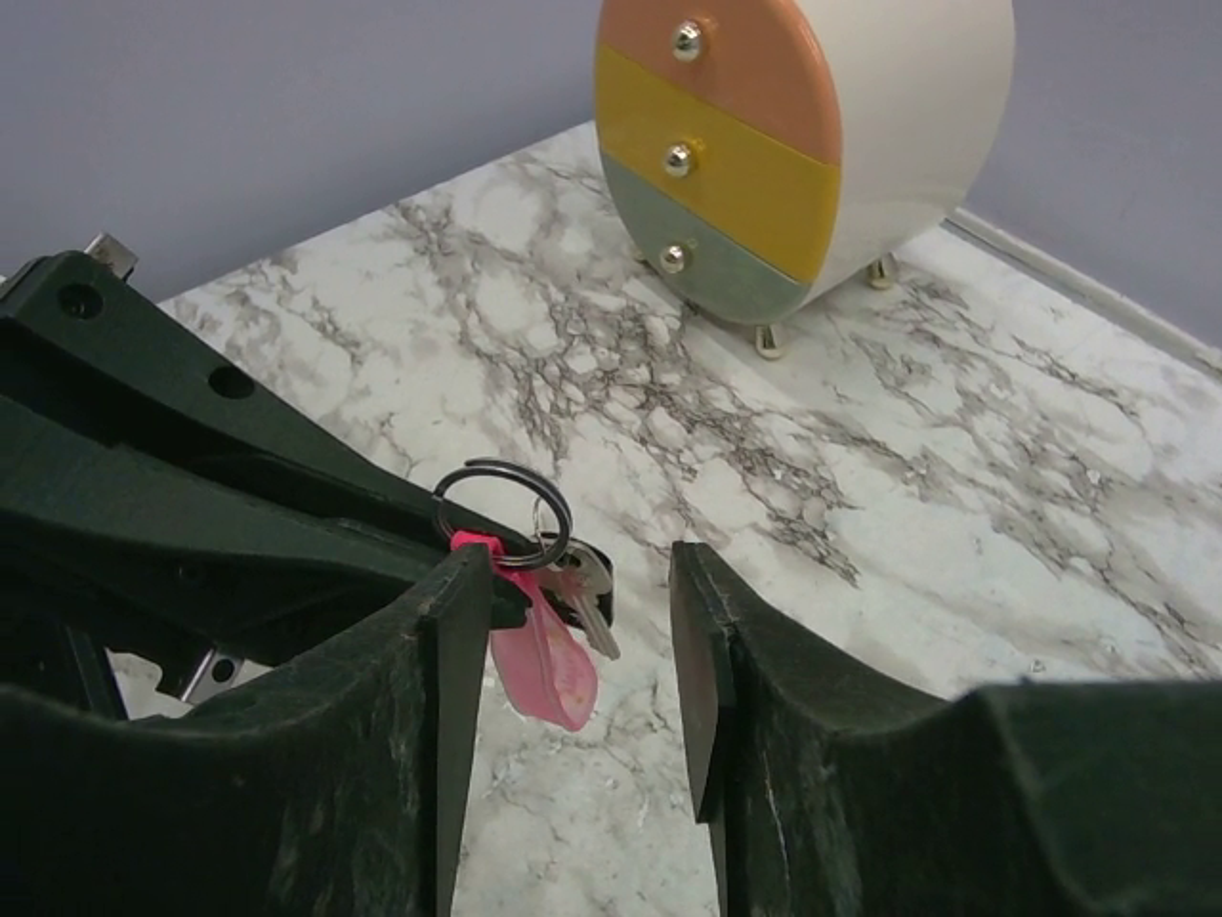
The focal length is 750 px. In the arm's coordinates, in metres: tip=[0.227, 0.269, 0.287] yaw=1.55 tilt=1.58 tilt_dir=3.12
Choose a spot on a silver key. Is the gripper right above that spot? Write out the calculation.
Silver key: at (579, 577)
Going straight down, the gripper lands at: (617, 866)
Offset right in the picture ≈ -0.002 m
Offset up in the picture ≈ 0.010 m
Picture right, in the arm's axes = (cos(yaw), sin(yaw)) = (cos(1.55), sin(1.55)) = (0.021, 1.000)
Picture up, in the arm's axes = (-sin(yaw), cos(yaw)) = (-1.000, 0.021)
Move = offset right × picture right + offset up × picture up = -0.002 × (0.021, 1.000) + 0.010 × (-1.000, 0.021) = (-0.010, -0.002) m
Goal = tip + move = (0.227, 0.269) + (-0.010, -0.002) = (0.217, 0.267) m
Length of the move = √((-0.010)² + (-0.002)²) = 0.010 m
Lined up (within 0.02 m)? 0.010 < 0.02, so yes
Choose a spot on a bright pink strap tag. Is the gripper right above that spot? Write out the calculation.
Bright pink strap tag: at (548, 677)
Going straight down, the gripper lands at: (617, 866)
Offset right in the picture ≈ -0.013 m
Offset up in the picture ≈ 0.006 m
Picture right, in the arm's axes = (cos(yaw), sin(yaw)) = (cos(1.55), sin(1.55)) = (0.021, 1.000)
Picture up, in the arm's axes = (-sin(yaw), cos(yaw)) = (-1.000, 0.021)
Move = offset right × picture right + offset up × picture up = -0.013 × (0.021, 1.000) + 0.006 × (-1.000, 0.021) = (-0.006, -0.013) m
Goal = tip + move = (0.227, 0.269) + (-0.006, -0.013) = (0.221, 0.256) m
Length of the move = √((-0.006)² + (-0.013)²) = 0.014 m
Lined up (within 0.02 m)? 0.014 < 0.02, so yes
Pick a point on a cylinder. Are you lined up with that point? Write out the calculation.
Cylinder: at (787, 138)
Going straight down, the gripper lands at: (617, 866)
Offset right in the picture ≈ 0.107 m
Offset up in the picture ≈ 0.325 m
Picture right, in the arm's axes = (cos(yaw), sin(yaw)) = (cos(1.55), sin(1.55)) = (0.021, 1.000)
Picture up, in the arm's axes = (-sin(yaw), cos(yaw)) = (-1.000, 0.021)
Move = offset right × picture right + offset up × picture up = 0.107 × (0.021, 1.000) + 0.325 × (-1.000, 0.021) = (-0.323, 0.114) m
Goal = tip + move = (0.227, 0.269) + (-0.323, 0.114) = (-0.096, 0.383) m
Length of the move = √((-0.323)² + 0.114²) = 0.343 m
Lined up (within 0.02 m)? 0.343 ≥ 0.02, so no
